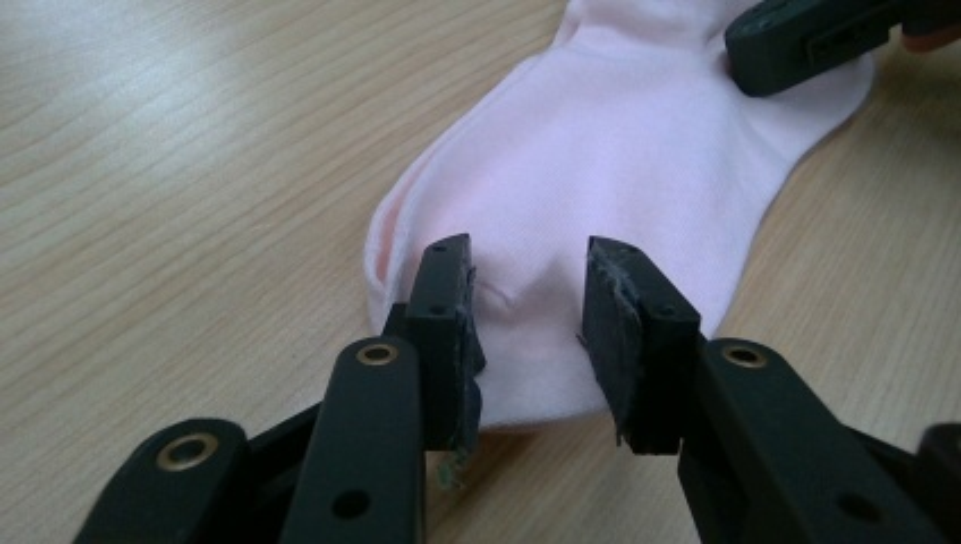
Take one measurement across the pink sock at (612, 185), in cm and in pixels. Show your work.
Actual size ~ 8.6 cm
Edges: (501, 85), (731, 291)
Apparent size = sqrt((731 - 501)**2 + (291 - 85)**2) = 309 px
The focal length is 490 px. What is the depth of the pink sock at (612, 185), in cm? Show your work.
Distance = focal length * actual size / apparent size = 490 * 8.6 / 309 = 13.6 cm
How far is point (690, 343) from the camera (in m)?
0.07
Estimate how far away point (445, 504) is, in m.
0.09
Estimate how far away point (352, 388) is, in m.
0.06
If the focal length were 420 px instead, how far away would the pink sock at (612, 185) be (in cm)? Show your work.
Distance = focal length * actual size / apparent size = 420 * 8.6 / 309 = 11.7 cm
